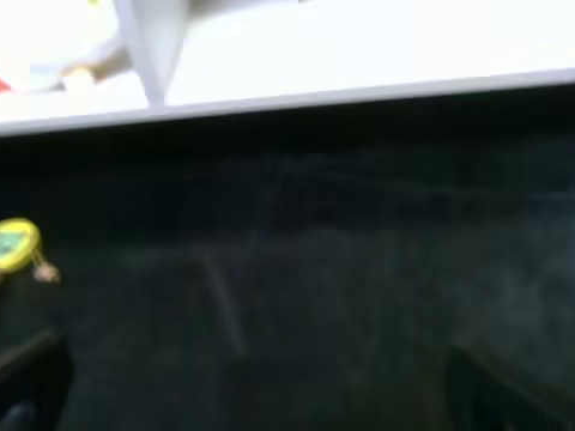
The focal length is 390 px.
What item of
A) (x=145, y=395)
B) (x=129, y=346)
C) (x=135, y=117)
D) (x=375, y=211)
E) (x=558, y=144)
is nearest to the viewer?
(x=145, y=395)

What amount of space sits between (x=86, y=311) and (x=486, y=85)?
0.325 m

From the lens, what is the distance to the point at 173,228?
322 mm

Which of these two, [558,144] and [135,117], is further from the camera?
[558,144]

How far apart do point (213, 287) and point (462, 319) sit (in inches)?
6.61

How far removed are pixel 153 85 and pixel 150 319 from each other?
0.164m

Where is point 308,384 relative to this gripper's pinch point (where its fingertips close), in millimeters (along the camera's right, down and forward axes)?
(20, 70, 136)

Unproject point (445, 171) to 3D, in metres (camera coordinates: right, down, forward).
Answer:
(0.133, -0.037, 0.345)

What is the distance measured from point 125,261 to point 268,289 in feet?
0.390

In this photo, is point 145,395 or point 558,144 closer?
point 145,395

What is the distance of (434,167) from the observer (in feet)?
1.149

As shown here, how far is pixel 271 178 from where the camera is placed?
0.354m

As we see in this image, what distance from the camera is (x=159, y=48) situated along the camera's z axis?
277mm

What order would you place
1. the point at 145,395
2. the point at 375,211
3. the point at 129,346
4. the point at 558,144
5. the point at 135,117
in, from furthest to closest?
the point at 558,144 → the point at 375,211 → the point at 135,117 → the point at 129,346 → the point at 145,395

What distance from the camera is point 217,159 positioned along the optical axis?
376 mm

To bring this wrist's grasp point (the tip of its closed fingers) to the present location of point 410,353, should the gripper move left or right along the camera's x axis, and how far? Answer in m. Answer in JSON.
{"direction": "right", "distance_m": 0.082}

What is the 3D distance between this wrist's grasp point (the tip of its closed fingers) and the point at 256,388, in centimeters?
15.5

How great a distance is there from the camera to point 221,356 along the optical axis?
9.79 inches

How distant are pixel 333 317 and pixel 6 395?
0.704 feet

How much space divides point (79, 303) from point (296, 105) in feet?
0.707

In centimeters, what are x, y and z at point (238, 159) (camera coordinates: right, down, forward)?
(-4.7, -5.3, 37.3)

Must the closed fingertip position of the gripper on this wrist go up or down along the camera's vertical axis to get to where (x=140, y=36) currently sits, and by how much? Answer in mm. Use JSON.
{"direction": "up", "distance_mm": 146}

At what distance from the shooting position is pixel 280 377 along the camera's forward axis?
0.239 metres

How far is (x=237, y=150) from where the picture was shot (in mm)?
381

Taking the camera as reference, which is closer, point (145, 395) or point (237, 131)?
point (145, 395)

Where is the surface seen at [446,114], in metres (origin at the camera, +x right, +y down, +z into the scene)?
(0.154, -0.099, 0.396)

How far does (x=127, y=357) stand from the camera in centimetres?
25.0
